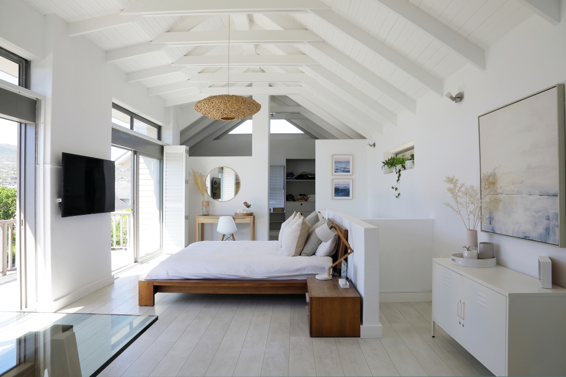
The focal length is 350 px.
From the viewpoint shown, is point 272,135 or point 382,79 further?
point 272,135

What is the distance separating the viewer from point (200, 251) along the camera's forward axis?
13.8ft

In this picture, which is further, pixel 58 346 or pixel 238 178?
pixel 238 178

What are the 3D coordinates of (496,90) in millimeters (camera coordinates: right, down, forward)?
(1684, -777, 2723)

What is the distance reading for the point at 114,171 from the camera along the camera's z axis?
4457mm

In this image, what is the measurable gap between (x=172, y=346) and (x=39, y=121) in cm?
254

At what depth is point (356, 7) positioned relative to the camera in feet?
10.8

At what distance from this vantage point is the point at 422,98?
13.8ft

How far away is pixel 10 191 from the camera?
3.26 m

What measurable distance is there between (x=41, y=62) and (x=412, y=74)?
377 centimetres

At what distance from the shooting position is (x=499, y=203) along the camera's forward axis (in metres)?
2.63

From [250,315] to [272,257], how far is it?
0.66 meters

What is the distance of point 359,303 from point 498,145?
1652 millimetres

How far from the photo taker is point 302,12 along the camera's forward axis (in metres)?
3.46

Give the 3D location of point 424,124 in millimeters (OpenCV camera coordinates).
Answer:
(1723, -783, 4211)

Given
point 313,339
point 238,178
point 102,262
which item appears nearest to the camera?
point 313,339

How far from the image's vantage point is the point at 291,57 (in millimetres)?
4969

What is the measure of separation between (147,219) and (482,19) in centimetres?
570

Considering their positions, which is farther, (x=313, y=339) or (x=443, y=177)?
(x=443, y=177)

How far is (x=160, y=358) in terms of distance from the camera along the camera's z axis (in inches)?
97.0

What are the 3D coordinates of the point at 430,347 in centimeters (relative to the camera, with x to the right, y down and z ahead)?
(112, 122, 263)

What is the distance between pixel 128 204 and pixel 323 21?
4.08 metres

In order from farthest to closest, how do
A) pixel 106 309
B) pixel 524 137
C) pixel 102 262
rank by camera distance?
pixel 102 262, pixel 106 309, pixel 524 137
